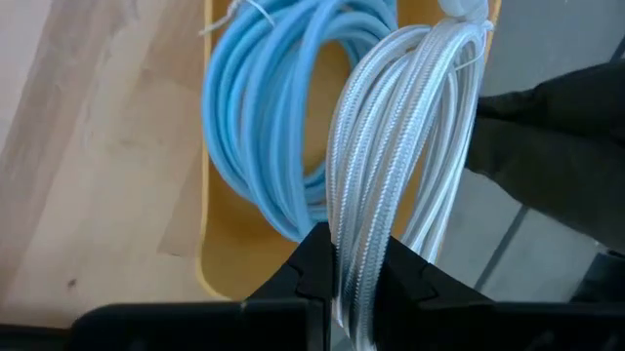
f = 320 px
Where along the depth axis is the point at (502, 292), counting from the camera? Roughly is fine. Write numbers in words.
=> One hundred eighty-eight centimetres
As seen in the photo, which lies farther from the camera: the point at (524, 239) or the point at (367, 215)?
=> The point at (524, 239)
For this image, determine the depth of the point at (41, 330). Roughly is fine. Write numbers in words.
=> Twenty-one centimetres
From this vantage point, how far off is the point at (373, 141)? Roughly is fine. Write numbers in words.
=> Eight centimetres
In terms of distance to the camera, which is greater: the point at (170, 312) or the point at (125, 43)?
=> The point at (125, 43)
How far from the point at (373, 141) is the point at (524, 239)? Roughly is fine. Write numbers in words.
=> Two hundred thirteen centimetres
